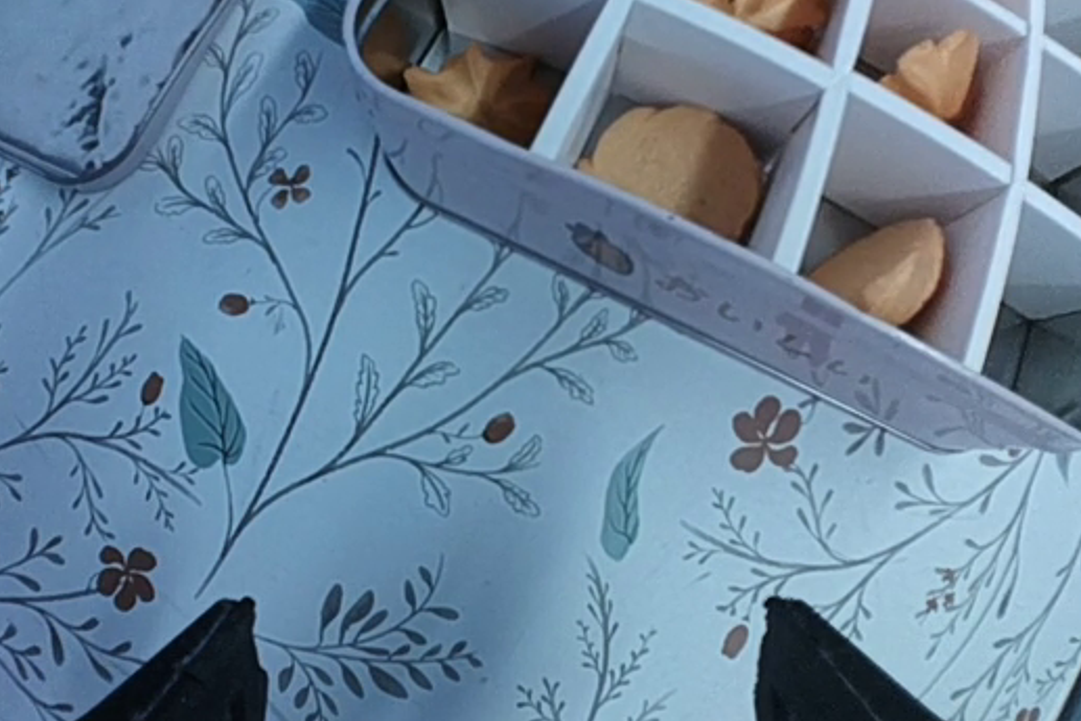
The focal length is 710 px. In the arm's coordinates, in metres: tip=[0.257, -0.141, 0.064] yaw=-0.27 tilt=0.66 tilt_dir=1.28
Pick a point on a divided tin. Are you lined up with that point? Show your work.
Divided tin: at (1027, 354)
Going straight down, the gripper lands at: (508, 566)
Error right in the picture ≈ 0.143 m
Error up in the picture ≈ 0.044 m
Picture right, in the arm's axes = (cos(yaw), sin(yaw)) = (cos(-0.27), sin(-0.27)) = (0.964, -0.267)
Picture up, in the arm's axes = (-sin(yaw), cos(yaw)) = (0.267, 0.964)
Move = error right × picture right + error up × picture up = 0.143 × (0.964, -0.267) + 0.044 × (0.267, 0.964) = (0.150, 0.004) m
New position = tip + move = (0.257, -0.141) + (0.150, 0.004) = (0.407, -0.137) m
Distance to move = √(0.150² + 0.004²) = 0.150 m
Lined up (within 0.02 m)? 0.150 ≥ 0.02, so no
